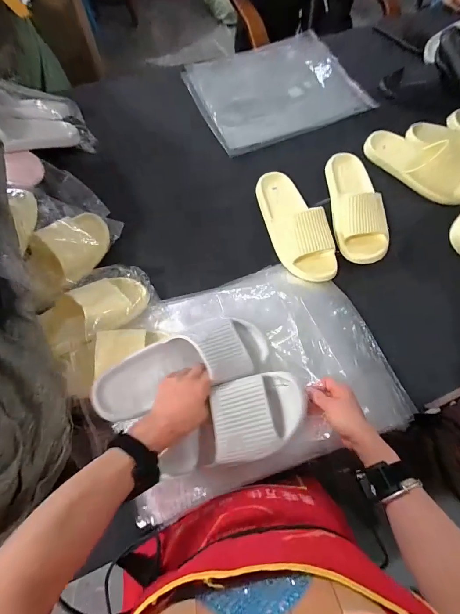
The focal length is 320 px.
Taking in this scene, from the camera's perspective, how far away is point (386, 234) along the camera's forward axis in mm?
646

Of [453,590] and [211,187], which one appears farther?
[211,187]

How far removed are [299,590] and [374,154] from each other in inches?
31.92

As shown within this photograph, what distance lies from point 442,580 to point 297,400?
0.775 ft

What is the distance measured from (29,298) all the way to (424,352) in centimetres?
71.7

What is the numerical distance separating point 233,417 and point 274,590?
26.7 cm

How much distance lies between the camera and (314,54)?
33.26 inches

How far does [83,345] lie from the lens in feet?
1.623

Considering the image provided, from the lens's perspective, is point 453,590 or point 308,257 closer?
point 453,590

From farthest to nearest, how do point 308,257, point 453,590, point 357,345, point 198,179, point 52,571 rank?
point 198,179, point 308,257, point 357,345, point 453,590, point 52,571

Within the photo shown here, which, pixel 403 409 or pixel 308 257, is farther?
pixel 308 257

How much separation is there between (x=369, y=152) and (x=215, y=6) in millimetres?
2131

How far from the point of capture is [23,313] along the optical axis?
50.6 cm

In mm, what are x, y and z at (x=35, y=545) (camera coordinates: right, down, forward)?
(-159, 195, 260)

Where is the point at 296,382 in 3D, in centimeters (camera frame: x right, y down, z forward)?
(10.2, 11.6, 48.9)

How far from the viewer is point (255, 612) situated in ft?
0.570

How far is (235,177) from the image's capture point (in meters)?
0.808

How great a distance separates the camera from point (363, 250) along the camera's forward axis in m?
0.640

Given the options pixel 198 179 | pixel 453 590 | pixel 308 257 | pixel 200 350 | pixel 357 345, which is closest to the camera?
pixel 453 590

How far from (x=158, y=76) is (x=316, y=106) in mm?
401

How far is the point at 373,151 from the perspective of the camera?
0.737 m

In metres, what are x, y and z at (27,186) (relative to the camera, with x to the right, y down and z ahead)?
(-0.378, -0.224, 0.594)

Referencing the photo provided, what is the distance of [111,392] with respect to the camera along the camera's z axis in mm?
468
